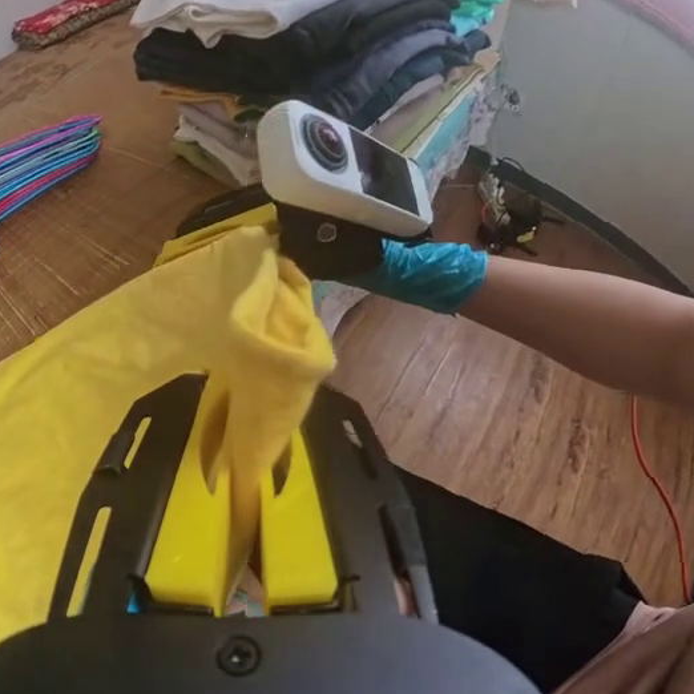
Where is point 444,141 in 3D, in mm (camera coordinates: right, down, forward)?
(226, -432, 742)

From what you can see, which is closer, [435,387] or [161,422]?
[161,422]

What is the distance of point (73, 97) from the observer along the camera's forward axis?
0.68 m

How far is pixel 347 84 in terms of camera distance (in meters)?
0.33

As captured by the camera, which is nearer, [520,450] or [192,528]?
[192,528]

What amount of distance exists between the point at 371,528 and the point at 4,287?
1.898 feet

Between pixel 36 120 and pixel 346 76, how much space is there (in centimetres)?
86.9

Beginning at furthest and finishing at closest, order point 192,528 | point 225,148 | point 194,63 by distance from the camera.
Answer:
point 225,148, point 194,63, point 192,528

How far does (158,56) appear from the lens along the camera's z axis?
346 mm

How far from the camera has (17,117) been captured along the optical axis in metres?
0.63

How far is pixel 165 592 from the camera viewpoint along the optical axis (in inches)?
2.10

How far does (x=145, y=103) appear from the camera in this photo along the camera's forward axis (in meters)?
0.65

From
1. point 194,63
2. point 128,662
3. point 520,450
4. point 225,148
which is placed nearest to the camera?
point 128,662

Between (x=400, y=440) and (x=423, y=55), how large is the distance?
2.637 feet

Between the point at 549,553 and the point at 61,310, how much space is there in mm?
575

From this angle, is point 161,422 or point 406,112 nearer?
point 161,422

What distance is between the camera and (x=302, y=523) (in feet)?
0.23

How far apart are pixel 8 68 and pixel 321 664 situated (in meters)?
1.98

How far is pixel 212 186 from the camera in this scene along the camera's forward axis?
51.3cm

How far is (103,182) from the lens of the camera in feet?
1.64

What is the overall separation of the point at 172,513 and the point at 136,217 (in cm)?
52.8

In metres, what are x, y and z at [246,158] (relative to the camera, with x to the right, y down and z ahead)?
(-0.124, -0.255, 0.459)

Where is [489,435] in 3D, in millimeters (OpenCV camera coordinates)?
(394, 231, 987)
